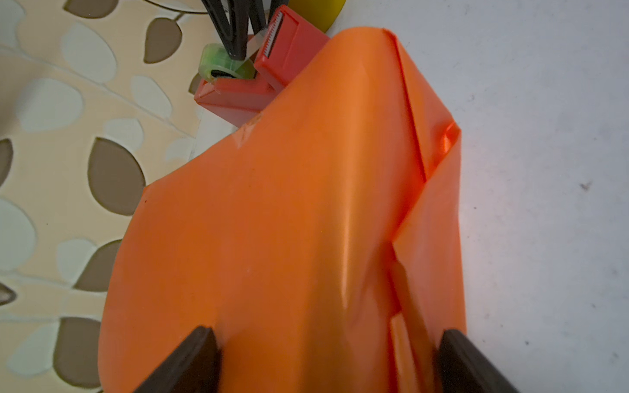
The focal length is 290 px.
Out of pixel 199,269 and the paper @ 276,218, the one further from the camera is pixel 199,269.
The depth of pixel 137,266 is 191 millimetres.
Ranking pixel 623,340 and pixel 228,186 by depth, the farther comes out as pixel 228,186.
